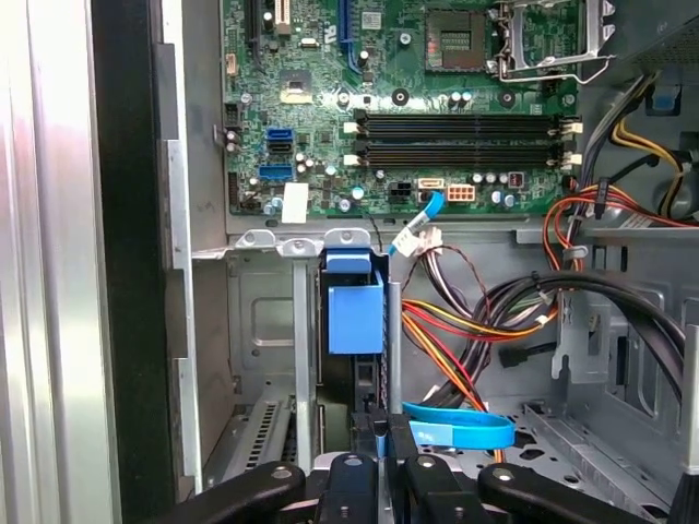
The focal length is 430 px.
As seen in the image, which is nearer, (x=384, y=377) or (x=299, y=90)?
(x=384, y=377)

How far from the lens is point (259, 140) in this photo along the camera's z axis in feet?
0.967

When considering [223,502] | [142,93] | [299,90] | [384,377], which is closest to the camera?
[223,502]

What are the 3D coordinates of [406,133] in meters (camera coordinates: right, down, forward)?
(0.039, -0.091, 0.293)

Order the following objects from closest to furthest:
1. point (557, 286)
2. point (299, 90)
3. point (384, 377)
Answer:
1. point (384, 377)
2. point (557, 286)
3. point (299, 90)

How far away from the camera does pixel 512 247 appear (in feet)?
1.049

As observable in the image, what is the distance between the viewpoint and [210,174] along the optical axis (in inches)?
10.39

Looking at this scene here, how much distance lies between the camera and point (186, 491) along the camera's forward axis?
15.7 cm

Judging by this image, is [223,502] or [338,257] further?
[338,257]

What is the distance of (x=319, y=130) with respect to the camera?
0.970 ft

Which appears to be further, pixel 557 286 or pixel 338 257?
pixel 557 286

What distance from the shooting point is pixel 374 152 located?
293 mm

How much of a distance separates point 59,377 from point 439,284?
0.952 feet

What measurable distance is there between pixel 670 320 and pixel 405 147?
0.596 feet

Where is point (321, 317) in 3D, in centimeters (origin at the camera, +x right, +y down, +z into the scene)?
(-1.1, 1.9, 16.9)

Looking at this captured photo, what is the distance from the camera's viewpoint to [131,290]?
145 millimetres

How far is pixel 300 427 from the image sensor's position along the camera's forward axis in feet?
0.561

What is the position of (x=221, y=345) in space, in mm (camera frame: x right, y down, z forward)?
(-86, 52, 288)

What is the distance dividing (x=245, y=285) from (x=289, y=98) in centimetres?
13.5

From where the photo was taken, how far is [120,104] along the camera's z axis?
139 mm

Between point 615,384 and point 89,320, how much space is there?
0.400 meters

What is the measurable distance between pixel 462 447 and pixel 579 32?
278 millimetres

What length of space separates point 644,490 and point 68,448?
38.7cm
